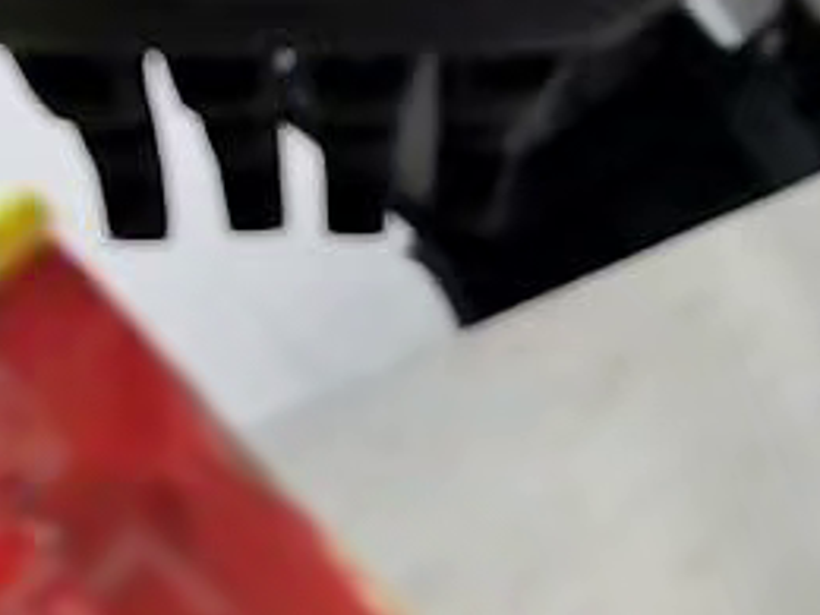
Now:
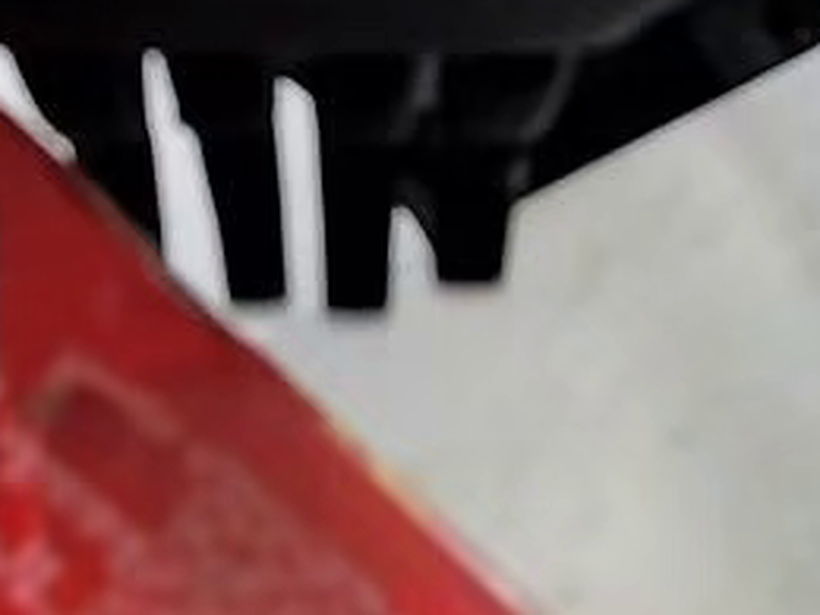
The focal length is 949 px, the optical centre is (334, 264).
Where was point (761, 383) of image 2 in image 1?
[782, 515]
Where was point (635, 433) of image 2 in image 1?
[653, 555]
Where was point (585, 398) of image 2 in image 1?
[604, 511]
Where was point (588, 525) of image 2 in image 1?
out of view
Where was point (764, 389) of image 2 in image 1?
[785, 522]
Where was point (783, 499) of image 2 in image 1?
out of view
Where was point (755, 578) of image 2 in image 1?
out of view
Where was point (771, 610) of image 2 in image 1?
out of view
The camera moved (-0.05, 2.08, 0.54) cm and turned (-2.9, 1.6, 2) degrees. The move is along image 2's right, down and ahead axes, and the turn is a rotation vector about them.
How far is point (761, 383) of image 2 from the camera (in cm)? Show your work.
In image 1: (782, 515)
Lens distortion: small
Without the rotation = (782, 515) rotated by (2.9, -1.6, -2) degrees = (753, 447)
Disparity in y = 447 - 383 = 64 px
Pixels from centre = 447 - 264 = 183 px
Depth = (focal length * move down - pixels from centre * move ahead) / disparity = (949 * 2.08 - 183 * 0.54) / 64 = (1973.92 - 98.82) / 64 = 1875.1 / 64 = 29.3 cm
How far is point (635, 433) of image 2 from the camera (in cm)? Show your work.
In image 1: (653, 555)
Lens distortion: small
Without the rotation = (653, 555) rotated by (2.9, -1.6, -2) degrees = (629, 490)
Disparity in y = 490 - 433 = 57 px
Pixels from centre = 490 - 264 = 226 px
Depth = (focal length * move down - pixels from centre * move ahead) / disparity = (949 * 2.08 - 226 * 0.54) / 57 = (1973.92 - 122.04) / 57 = 1851.88 / 57 = 32.5 cm
